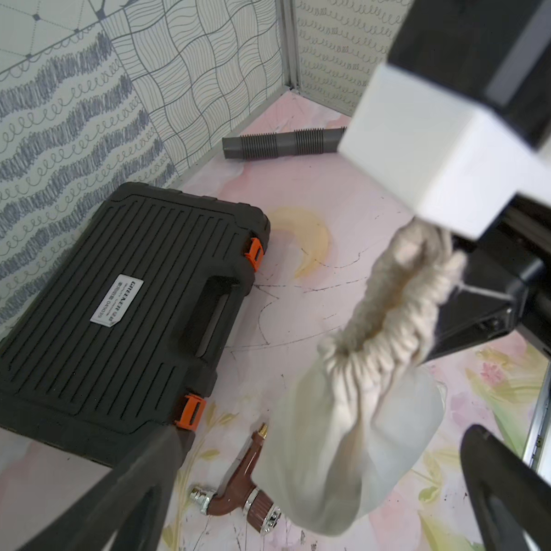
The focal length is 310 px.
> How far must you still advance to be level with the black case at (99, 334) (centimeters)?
26 centimeters
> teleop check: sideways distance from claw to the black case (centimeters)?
left by 29 centimeters
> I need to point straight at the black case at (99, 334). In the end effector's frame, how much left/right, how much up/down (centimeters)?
left by 29 centimeters and down by 17 centimeters
